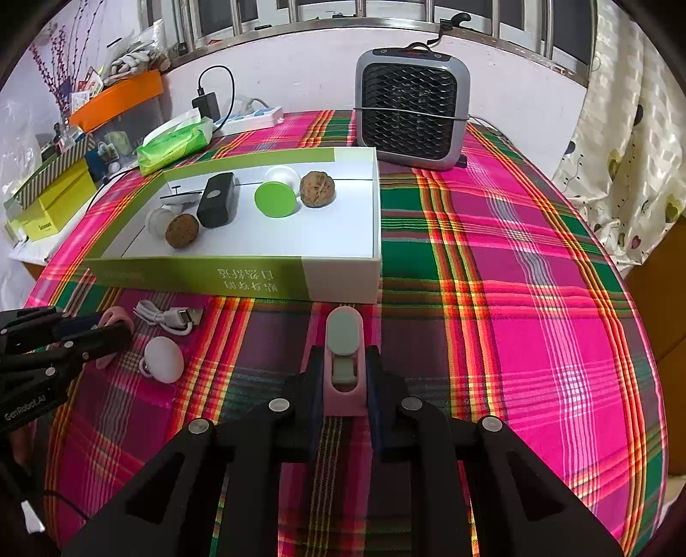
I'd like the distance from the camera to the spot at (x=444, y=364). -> 0.12 meters
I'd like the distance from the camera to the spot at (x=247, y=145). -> 0.34 meters
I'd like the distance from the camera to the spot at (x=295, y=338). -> 0.14 meters
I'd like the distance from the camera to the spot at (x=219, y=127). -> 0.38 meters
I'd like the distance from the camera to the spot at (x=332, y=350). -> 0.11 meters
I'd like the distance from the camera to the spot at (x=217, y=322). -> 0.15 meters
